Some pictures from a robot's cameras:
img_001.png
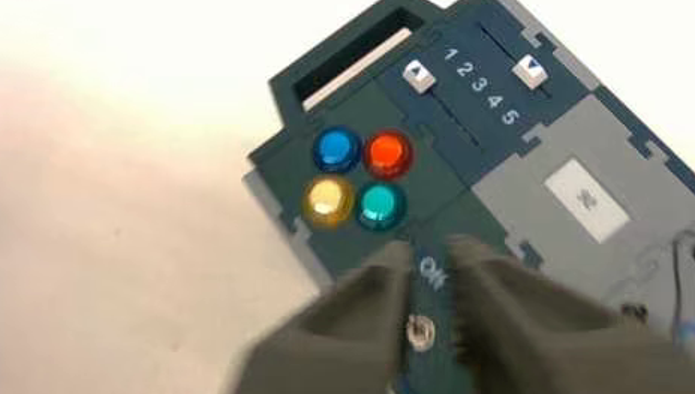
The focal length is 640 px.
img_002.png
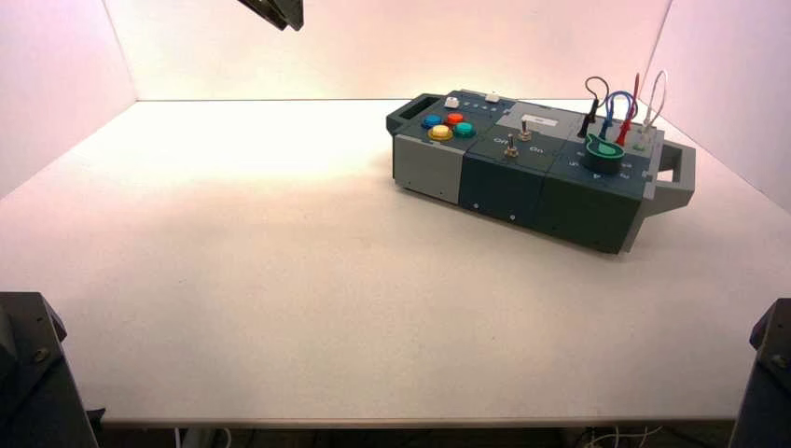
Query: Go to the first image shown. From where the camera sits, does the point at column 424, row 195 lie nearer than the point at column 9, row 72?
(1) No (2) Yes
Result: (2)
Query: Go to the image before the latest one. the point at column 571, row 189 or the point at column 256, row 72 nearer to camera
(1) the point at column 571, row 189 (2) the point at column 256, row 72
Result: (1)
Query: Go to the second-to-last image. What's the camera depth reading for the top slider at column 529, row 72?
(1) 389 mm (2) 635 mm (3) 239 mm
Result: (1)
